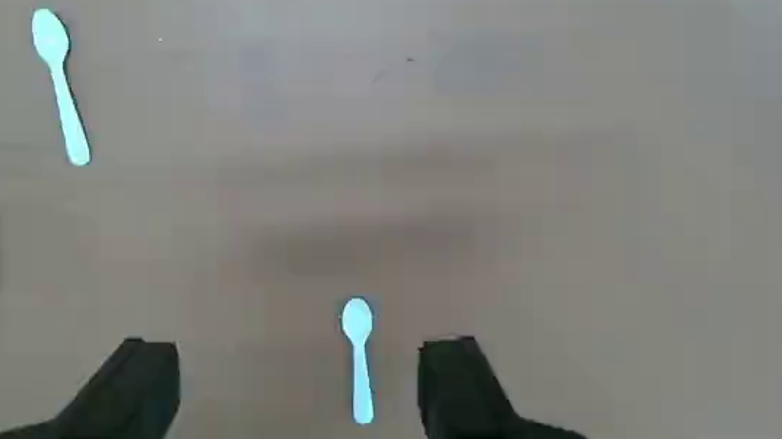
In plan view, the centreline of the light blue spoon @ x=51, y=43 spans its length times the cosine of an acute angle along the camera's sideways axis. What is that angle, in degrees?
80
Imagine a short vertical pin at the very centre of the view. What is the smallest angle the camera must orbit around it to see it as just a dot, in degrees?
17
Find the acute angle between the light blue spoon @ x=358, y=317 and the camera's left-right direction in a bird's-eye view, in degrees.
90
